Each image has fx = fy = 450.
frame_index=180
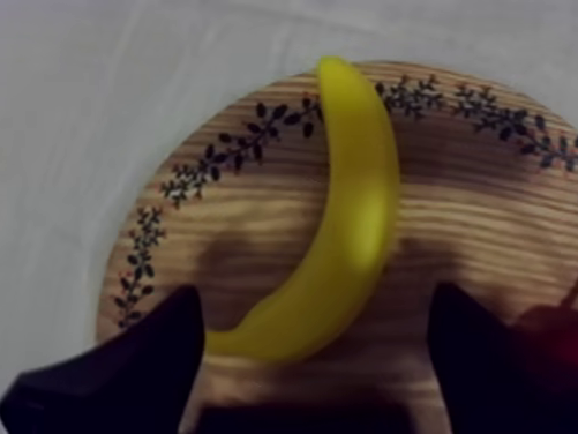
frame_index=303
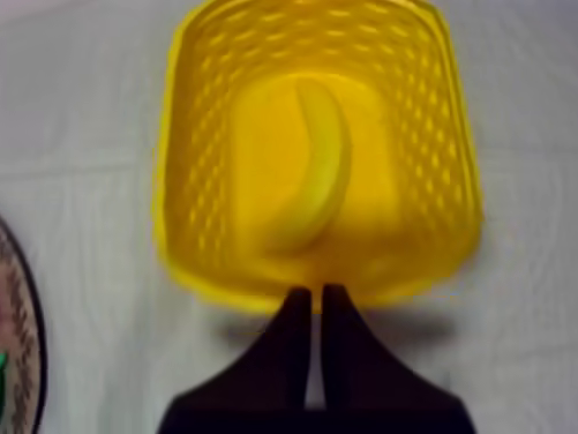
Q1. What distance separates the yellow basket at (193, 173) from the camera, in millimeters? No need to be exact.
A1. 275 millimeters

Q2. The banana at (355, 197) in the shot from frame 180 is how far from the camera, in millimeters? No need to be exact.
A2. 182 millimeters

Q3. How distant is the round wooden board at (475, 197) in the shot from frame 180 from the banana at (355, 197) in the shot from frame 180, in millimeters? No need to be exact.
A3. 60 millimeters

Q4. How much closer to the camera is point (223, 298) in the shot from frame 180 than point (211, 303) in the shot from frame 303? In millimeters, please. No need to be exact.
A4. 108 millimeters

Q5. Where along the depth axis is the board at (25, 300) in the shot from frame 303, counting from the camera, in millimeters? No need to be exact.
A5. 330 millimeters

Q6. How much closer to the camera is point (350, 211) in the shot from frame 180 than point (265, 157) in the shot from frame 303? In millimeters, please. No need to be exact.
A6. 166 millimeters

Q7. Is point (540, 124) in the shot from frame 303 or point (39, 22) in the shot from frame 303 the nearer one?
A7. point (540, 124) in the shot from frame 303

